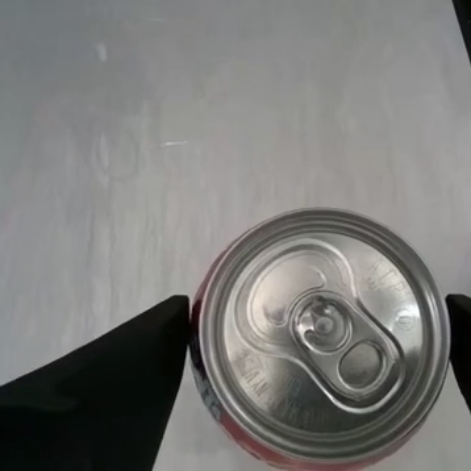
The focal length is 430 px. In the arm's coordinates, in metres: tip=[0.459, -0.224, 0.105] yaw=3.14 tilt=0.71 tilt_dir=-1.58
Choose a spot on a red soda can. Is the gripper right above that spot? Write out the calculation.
Red soda can: at (320, 342)
Where the gripper would land: (311, 312)
Error right in the image ≈ 0.000 m
Error up in the image ≈ -0.009 m
Image right, in the arm's axes = (cos(yaw), sin(yaw)) = (cos(3.14), sin(3.14)) = (-1.000, 0.002)
Image up, in the arm's axes = (-sin(yaw), cos(yaw)) = (-0.002, -1.000)
Move = error right × image right + error up × image up = 0.000 × (-1.000, 0.002) + (-0.009) × (-0.002, -1.000) = (0.000, 0.009) m
New position = tip + move = (0.459, -0.224) + (0.000, 0.009) = (0.459, -0.215) m
Length of the move = √(0.000² + 0.009²) = 0.009 m
Lined up (within 0.02 m)? 0.009 < 0.02, so yes
